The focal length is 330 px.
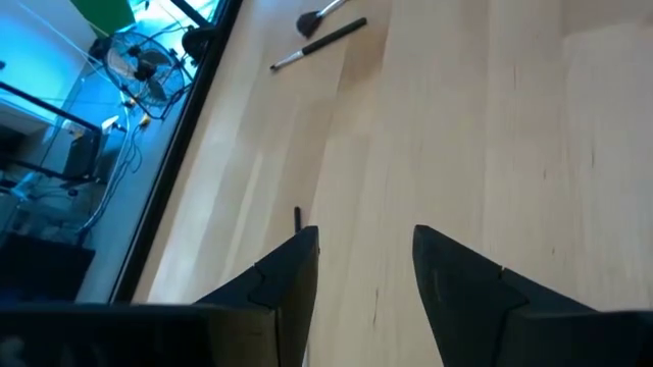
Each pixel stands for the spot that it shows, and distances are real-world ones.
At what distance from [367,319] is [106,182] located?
3.594 meters

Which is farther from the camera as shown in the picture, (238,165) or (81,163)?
(81,163)

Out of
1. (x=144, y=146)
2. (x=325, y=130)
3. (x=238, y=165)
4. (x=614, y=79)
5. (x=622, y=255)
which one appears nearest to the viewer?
(x=622, y=255)

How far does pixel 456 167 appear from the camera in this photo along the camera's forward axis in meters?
0.240

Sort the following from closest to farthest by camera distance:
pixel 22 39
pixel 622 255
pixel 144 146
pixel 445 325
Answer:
pixel 445 325, pixel 622 255, pixel 144 146, pixel 22 39

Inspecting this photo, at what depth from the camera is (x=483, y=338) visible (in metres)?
0.066

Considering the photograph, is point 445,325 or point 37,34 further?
point 37,34

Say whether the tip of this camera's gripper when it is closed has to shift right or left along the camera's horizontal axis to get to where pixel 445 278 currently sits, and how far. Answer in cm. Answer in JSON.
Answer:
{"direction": "right", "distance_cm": 1.9}

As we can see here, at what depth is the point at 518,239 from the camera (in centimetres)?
20.0

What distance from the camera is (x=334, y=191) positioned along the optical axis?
0.294m

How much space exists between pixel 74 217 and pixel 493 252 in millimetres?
3811

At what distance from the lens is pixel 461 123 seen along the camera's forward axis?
25.2 centimetres

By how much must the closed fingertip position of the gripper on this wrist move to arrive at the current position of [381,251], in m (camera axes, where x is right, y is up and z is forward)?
(0.028, -0.029, 0.137)

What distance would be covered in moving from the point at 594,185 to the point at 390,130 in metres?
0.148

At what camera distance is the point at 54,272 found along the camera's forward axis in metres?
2.513

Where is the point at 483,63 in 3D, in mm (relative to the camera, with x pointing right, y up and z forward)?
(123, 99, 262)

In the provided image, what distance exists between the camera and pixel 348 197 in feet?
0.928

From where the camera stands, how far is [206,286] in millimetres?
333

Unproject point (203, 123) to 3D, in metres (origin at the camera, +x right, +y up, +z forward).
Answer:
(-0.181, 0.091, 0.473)

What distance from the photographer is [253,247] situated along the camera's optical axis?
0.320 m

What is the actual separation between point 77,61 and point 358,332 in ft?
17.771

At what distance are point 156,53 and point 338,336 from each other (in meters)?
2.926

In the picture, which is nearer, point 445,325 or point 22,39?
point 445,325

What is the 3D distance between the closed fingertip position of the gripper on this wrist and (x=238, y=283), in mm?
51

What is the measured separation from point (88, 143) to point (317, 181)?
3757 millimetres

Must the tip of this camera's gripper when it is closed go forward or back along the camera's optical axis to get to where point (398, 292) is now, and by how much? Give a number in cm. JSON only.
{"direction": "forward", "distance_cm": 11.8}

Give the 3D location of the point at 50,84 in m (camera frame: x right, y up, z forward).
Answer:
(-3.328, 1.231, 3.901)
